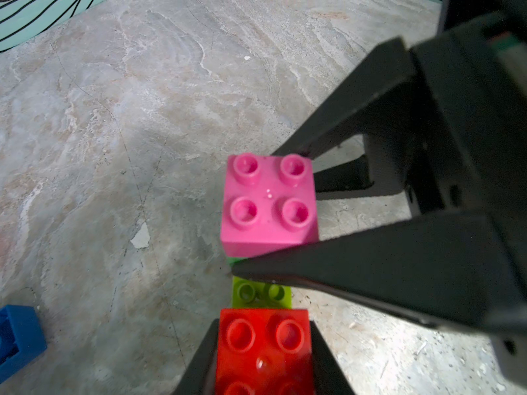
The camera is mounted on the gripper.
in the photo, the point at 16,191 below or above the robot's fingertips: above
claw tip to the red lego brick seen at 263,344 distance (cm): 1.8
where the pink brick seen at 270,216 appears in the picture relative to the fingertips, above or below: above
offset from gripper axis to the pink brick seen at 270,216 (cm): right: 0.3 / up: 4.9
